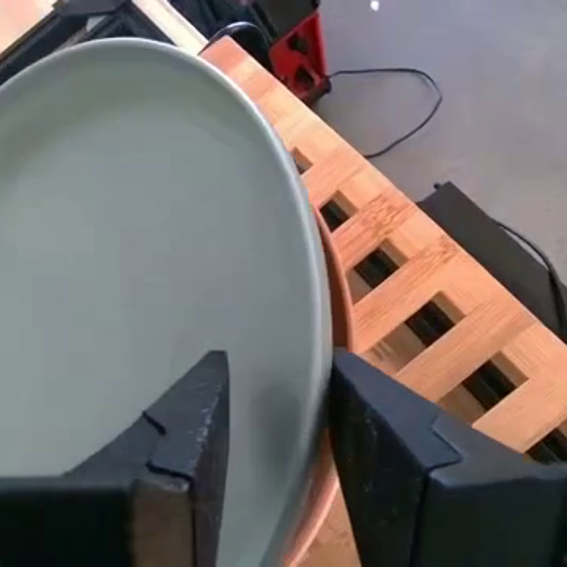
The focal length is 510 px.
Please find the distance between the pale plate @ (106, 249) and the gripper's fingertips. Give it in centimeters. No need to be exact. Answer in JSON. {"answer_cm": 8}
